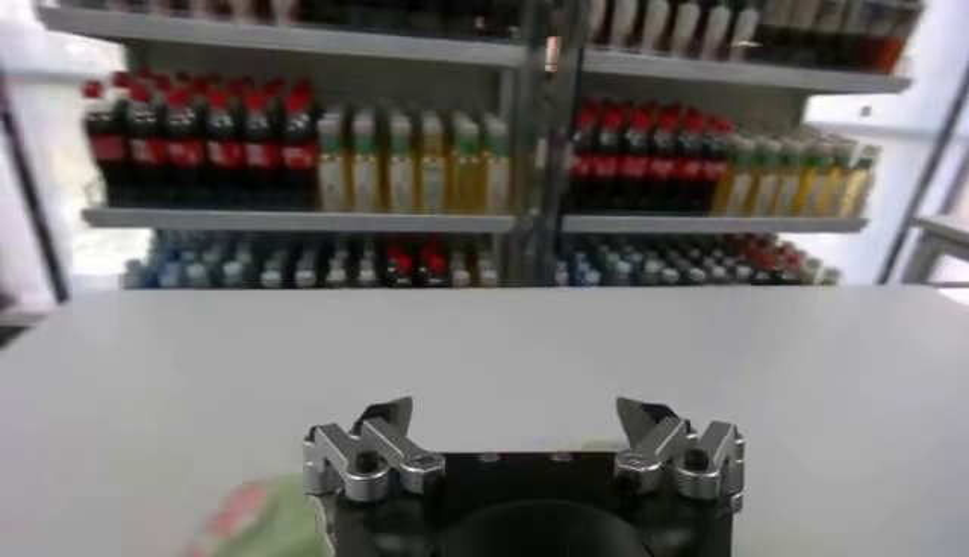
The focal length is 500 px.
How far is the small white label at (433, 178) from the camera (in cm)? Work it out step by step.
True size ≈ 11.6 cm
Endpoints: (433, 159), (433, 212)
Size in the image = 212 - 159 = 53 px
Distance from the camera = focal length × true size / size in the image = 500 × 11.6 / 53 = 109.4 cm
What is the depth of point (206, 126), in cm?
98.4
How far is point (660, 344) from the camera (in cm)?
54.0
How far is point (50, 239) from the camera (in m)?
0.929
